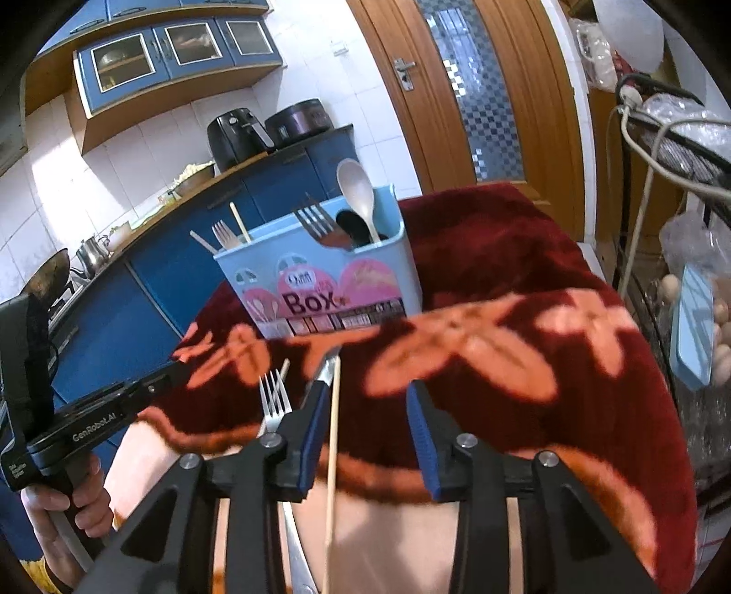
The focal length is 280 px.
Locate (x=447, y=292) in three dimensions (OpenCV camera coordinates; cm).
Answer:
(8.4, -2.5, 28.0)

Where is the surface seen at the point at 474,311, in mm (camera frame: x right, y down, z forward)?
(90, -4, 223)

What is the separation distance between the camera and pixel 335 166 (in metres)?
1.196

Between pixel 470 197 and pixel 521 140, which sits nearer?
pixel 470 197

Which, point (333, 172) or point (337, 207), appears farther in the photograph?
point (333, 172)

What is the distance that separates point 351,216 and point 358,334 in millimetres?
112

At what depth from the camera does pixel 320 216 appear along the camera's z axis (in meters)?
0.190

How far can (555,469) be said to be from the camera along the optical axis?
0.059 metres

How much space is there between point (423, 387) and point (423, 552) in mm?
93

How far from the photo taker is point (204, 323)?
41.2 centimetres

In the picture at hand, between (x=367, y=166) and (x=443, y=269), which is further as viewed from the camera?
(x=367, y=166)

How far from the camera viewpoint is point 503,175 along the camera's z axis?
44.32 inches

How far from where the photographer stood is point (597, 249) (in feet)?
3.147

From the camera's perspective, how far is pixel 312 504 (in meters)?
0.145

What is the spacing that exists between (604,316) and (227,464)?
0.833 feet

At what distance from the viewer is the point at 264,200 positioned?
88.0 cm

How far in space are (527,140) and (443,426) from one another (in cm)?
138.7

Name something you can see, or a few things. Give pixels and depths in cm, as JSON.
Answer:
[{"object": "spoon", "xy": [359, 197], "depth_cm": 24.1}, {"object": "desk", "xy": [526, 320], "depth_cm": 19.4}, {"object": "blue utensil box", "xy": [329, 279], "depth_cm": 24.0}, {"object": "chopstick", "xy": [332, 439], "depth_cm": 17.6}]
